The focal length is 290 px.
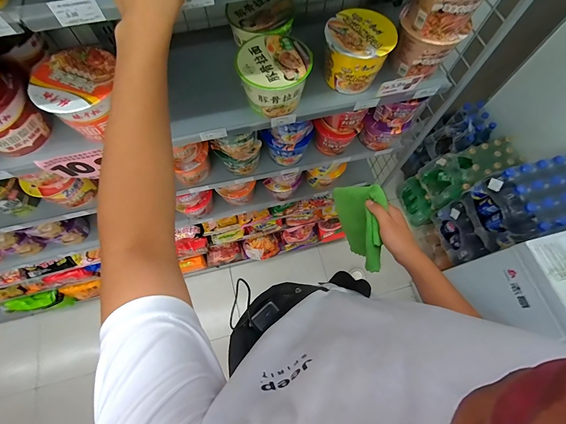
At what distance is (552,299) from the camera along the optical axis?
82.0 centimetres

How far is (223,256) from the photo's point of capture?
1486mm

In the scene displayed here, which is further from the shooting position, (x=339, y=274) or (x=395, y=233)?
(x=339, y=274)

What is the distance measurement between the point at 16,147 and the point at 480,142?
1.76 m

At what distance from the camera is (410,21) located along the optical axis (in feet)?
1.85

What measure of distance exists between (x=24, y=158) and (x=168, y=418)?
59.9cm

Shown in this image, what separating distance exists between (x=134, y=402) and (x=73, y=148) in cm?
58.0

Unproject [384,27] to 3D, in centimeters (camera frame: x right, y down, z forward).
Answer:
(19.7, -35.9, 56.1)

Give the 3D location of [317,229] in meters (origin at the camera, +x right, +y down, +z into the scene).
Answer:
(0.174, 0.090, 1.509)

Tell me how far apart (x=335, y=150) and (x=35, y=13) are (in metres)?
0.67

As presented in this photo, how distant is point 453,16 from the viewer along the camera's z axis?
0.51 m

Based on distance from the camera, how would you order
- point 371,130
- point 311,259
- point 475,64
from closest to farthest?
1. point 475,64
2. point 371,130
3. point 311,259

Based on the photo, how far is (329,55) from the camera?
57.6 cm

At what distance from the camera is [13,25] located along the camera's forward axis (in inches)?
13.11

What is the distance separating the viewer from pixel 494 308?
1024 millimetres

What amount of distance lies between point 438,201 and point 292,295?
1225 mm

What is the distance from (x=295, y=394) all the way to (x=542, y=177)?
4.082 ft

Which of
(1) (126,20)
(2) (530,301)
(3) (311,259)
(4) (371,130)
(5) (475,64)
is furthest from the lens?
(3) (311,259)

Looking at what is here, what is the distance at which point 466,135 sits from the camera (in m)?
1.42

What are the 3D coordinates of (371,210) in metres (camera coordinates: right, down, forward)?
(0.161, -0.003, 0.540)

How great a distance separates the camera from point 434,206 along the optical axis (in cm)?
150.8

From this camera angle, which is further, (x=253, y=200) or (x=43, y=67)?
(x=253, y=200)

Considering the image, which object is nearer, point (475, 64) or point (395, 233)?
point (395, 233)
